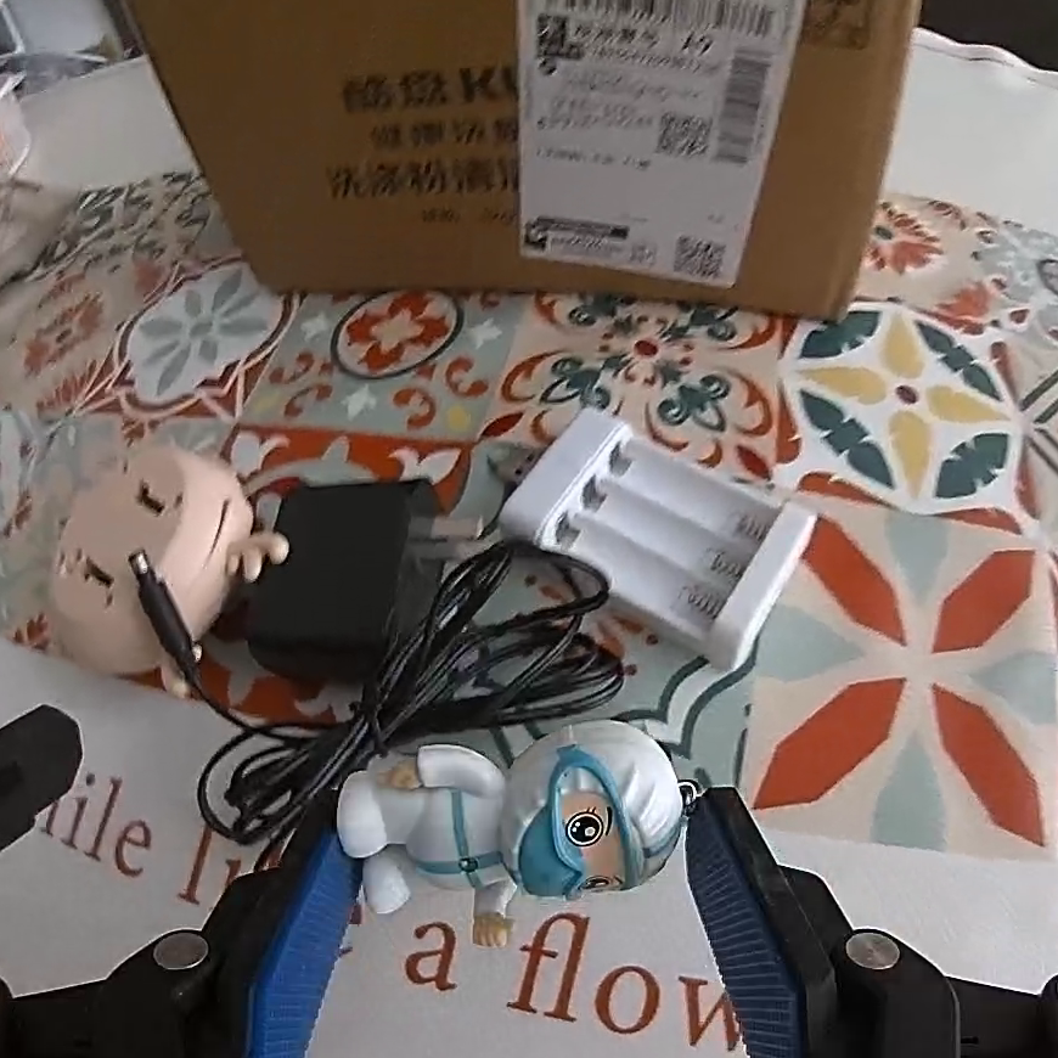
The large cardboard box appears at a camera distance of 168 millimeters.
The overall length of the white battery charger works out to 75 millimeters.
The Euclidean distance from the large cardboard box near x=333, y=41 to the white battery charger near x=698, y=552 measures 186 millimeters.
